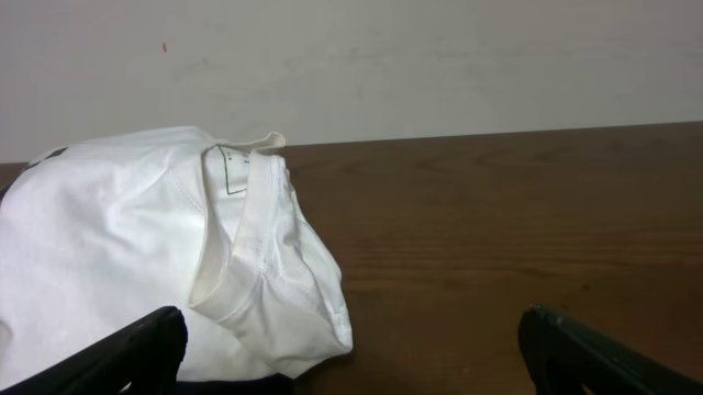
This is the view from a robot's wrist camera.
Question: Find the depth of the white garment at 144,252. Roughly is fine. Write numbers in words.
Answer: one hundred ninety-four millimetres

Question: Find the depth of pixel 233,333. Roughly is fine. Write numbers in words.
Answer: one hundred ninety-one millimetres

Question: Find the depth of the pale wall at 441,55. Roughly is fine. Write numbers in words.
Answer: five hundred sixty-nine millimetres

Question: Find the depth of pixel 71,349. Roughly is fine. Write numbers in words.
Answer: one hundred sixty-three millimetres

